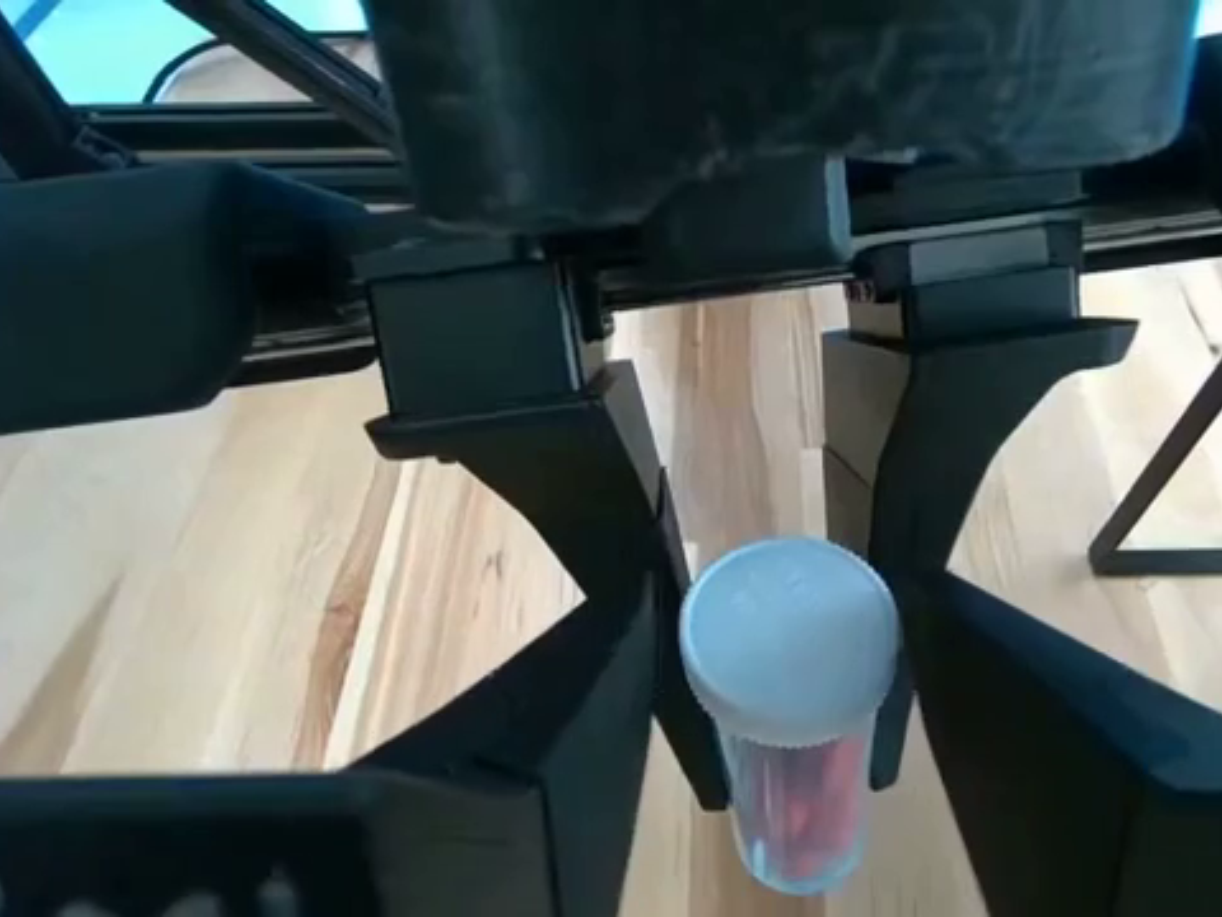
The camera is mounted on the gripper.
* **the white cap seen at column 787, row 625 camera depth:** 0.10 m
